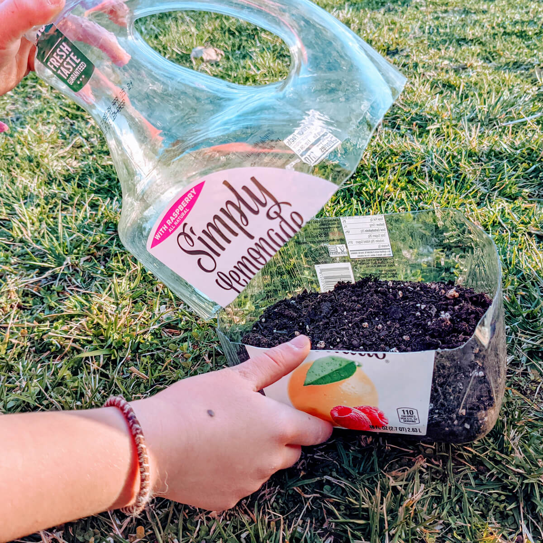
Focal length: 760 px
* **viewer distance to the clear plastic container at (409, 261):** 0.53 m.
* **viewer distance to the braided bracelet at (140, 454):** 0.39 m.
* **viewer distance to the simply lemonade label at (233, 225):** 0.41 m.
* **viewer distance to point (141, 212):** 0.43 m.
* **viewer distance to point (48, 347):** 0.58 m.
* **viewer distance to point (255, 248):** 0.41 m.
